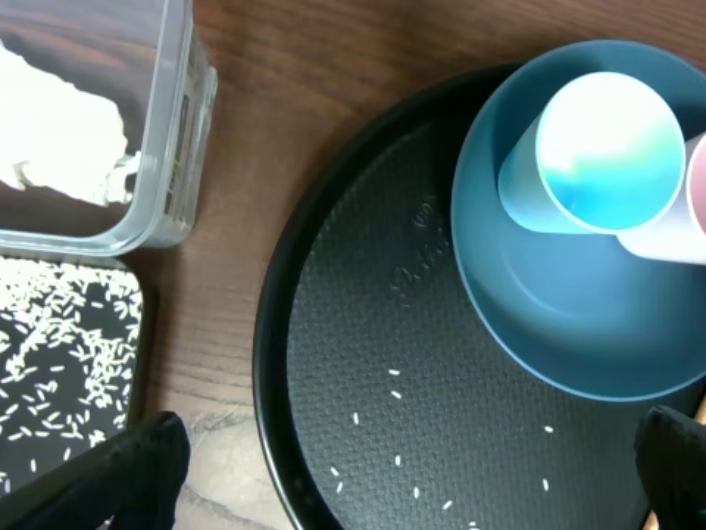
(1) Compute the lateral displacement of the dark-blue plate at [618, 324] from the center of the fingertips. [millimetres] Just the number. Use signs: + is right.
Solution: 130
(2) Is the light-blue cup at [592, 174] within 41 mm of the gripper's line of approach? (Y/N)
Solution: N
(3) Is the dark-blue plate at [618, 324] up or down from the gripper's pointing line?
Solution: down
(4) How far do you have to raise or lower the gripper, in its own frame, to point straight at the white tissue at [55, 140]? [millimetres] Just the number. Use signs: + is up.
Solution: 25
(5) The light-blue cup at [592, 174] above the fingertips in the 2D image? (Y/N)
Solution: Y
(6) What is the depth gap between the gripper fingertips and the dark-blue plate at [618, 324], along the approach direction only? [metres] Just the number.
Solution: 0.185
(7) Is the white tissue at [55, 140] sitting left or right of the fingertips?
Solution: left
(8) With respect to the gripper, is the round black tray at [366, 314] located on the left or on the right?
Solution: left
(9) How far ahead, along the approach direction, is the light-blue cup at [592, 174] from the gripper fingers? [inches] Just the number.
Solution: 7.4
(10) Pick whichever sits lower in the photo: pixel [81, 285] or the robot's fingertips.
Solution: the robot's fingertips
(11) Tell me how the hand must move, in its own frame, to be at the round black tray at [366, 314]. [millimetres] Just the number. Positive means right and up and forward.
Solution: (-27, -78, 171)
